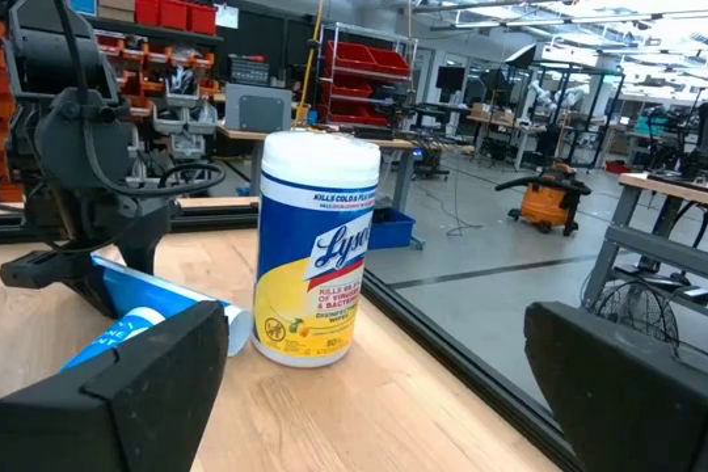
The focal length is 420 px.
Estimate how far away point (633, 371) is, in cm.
6.9
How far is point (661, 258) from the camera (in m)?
2.12
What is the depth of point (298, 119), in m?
2.51
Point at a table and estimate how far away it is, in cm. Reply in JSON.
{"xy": [346, 407], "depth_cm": 36.4}
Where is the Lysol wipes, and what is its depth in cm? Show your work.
Location: (316, 247)
Edges: (298, 368), (324, 133)
Size in pixels = √((324 - 298)² + (368 - 133)²) = 236 px
Real size ≈ 21.7 cm
Distance from the camera = focal length × real size / size in pixels = 420 × 21.7 / 236 = 38.6 cm
